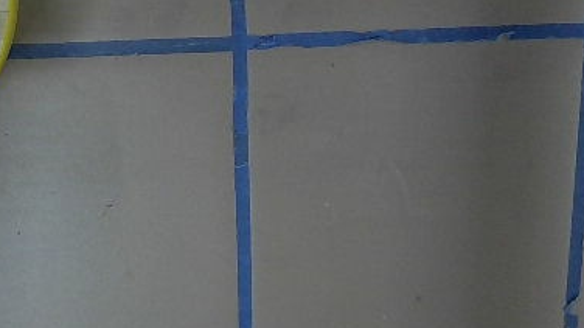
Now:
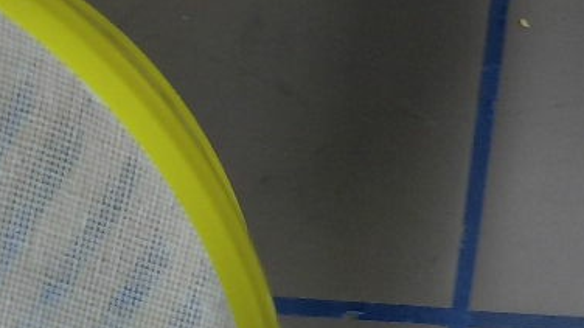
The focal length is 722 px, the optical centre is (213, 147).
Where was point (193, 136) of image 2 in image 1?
moved
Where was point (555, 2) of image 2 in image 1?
out of view
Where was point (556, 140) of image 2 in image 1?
out of view
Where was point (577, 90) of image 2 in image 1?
out of view
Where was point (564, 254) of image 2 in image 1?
out of view
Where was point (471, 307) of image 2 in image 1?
out of view
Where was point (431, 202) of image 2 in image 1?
out of view
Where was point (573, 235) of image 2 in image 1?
out of view
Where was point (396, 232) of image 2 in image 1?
out of view
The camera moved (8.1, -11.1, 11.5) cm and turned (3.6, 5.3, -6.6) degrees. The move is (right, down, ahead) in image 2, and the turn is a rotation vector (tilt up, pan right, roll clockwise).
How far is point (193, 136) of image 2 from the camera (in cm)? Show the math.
In image 1: it moved, so can't triangulate
Depth ≈ 9.8 cm
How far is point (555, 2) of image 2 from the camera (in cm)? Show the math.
In image 1: out of view, so can't triangulate
Depth ≈ 37.2 cm
